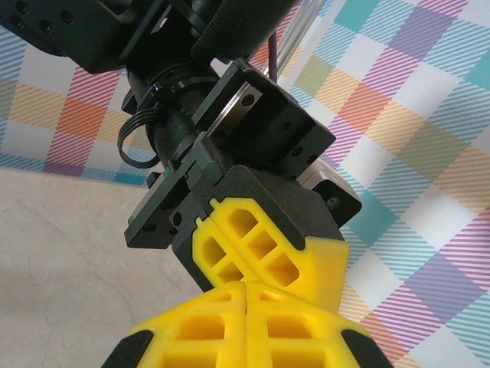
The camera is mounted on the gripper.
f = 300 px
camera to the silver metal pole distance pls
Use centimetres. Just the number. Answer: 80.1
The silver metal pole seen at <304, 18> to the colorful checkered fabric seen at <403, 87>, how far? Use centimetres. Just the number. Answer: 34.6
